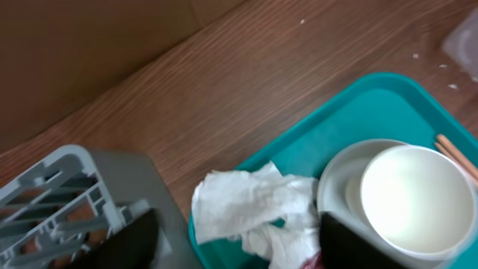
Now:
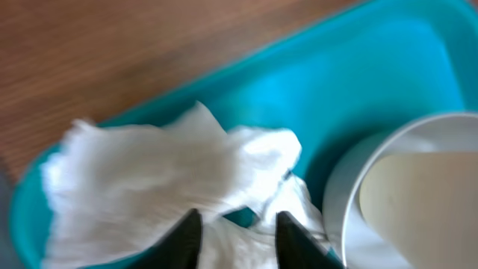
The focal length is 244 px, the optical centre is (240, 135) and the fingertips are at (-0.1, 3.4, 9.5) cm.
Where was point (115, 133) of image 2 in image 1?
[228, 174]
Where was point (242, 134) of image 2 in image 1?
[290, 177]
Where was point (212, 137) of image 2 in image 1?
[274, 178]
